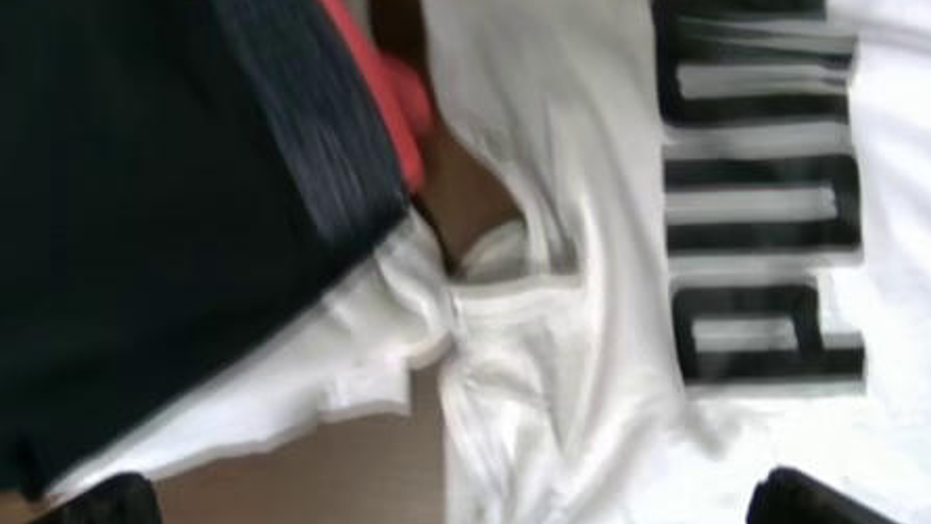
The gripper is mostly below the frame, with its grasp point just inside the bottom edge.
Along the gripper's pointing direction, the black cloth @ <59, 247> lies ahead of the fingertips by 13.2 centimeters.
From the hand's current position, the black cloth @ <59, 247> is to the left.
